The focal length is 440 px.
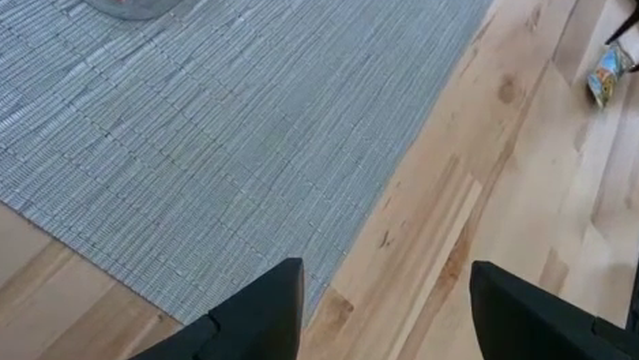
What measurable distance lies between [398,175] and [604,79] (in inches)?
13.40

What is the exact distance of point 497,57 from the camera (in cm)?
40.8

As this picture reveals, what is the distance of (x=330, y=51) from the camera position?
0.31 m

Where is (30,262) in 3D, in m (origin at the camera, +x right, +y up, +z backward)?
(-0.122, -0.035, -0.193)

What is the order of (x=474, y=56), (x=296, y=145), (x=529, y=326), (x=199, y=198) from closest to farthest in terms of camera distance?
(x=529, y=326) < (x=199, y=198) < (x=296, y=145) < (x=474, y=56)

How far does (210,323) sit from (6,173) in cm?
17.3

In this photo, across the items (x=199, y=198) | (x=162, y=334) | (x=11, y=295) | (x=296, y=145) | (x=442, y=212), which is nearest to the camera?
(x=11, y=295)

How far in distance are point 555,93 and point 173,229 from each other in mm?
405

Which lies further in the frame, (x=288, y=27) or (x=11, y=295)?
(x=288, y=27)

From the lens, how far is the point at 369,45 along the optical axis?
327 millimetres

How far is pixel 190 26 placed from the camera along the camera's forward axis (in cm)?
26.0

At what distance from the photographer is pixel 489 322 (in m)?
0.09

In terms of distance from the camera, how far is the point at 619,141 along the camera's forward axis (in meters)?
0.49

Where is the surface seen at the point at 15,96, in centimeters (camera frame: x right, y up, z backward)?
(-13.4, 3.7, -20.8)

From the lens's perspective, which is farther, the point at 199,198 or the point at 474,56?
the point at 474,56

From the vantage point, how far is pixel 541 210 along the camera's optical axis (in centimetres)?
38.4

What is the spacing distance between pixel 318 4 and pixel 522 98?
0.732 feet

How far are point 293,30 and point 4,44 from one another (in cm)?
15.4

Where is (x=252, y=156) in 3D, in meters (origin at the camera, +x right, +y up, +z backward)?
(-0.038, 0.013, -0.257)

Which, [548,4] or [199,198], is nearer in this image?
[199,198]

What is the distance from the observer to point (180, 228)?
22.7cm

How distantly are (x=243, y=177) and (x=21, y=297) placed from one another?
0.11m

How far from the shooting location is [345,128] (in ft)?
0.97
